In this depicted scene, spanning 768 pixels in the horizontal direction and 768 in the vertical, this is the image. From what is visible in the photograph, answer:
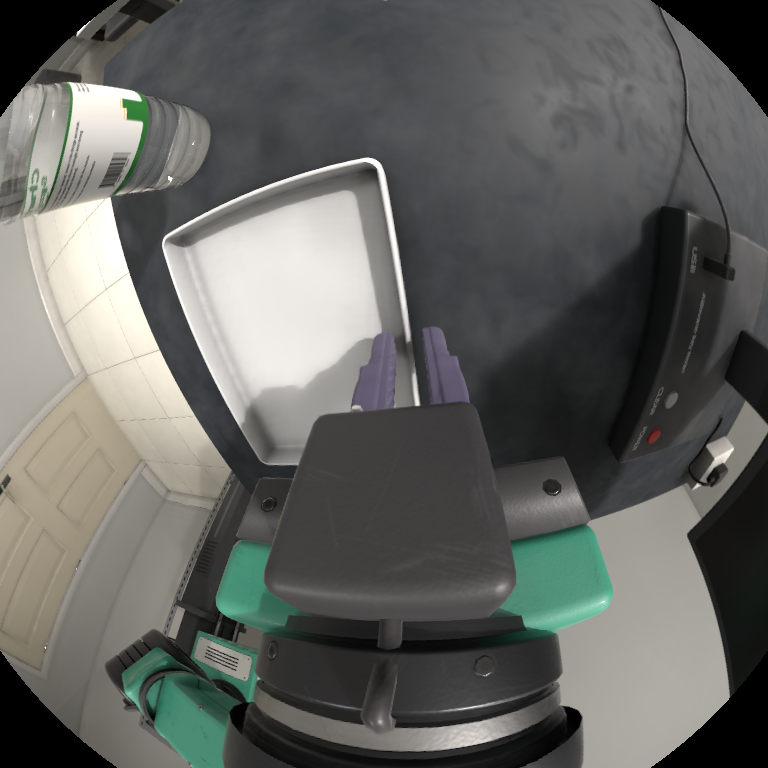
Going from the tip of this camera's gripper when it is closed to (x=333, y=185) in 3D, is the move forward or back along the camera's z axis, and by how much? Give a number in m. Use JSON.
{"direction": "back", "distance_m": 0.035}

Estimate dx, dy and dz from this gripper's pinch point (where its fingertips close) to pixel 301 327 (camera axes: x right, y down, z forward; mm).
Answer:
(-71, -14, 18)

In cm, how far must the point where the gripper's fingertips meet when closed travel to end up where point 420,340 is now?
2.4

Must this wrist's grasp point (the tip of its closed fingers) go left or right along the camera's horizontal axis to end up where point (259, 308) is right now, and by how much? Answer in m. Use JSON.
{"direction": "left", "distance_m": 0.101}

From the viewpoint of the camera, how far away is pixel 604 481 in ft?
0.90

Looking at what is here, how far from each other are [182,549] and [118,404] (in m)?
1.08

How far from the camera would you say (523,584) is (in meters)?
0.04

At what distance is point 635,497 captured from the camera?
0.30 meters

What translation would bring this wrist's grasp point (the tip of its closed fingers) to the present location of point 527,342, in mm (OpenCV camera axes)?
(87, -5, 16)

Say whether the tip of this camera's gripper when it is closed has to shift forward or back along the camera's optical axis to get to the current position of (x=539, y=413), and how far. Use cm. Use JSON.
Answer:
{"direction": "forward", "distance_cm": 5.0}

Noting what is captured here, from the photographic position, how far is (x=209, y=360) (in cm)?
18.2

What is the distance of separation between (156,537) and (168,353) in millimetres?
2297

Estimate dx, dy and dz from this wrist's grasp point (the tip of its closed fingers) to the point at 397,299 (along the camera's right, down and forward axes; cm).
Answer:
(-0.7, -2.8, 0.3)

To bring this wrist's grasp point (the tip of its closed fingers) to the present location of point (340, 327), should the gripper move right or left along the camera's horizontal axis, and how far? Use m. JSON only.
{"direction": "left", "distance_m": 0.044}

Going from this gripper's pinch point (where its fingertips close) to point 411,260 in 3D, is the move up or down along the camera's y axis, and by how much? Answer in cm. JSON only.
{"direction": "up", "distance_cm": 5.0}

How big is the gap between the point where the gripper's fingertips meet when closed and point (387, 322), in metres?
0.02

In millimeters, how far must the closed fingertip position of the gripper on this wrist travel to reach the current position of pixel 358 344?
40

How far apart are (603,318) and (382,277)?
167mm

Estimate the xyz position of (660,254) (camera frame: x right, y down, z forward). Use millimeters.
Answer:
(206, -97, 121)

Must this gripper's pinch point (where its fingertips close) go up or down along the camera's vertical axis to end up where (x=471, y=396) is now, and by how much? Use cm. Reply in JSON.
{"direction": "down", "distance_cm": 3.4}
